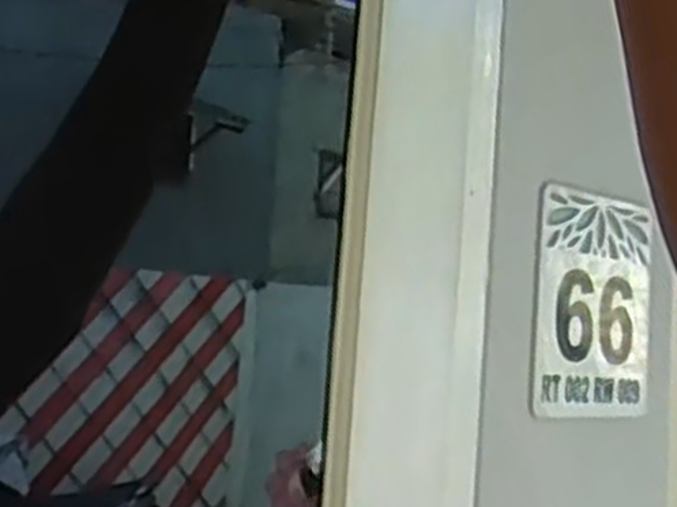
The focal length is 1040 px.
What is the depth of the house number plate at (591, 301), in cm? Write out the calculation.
Edge pixels: (597, 193), (585, 419)
Actual span: about 15.2 cm
Span in the image = sqrt((597 - 585)^2 + (419 - 193)^2) = 226 px
Depth = focal length * actual span / span in the image = 1040 * 15.2 / 226 = 69.9 cm
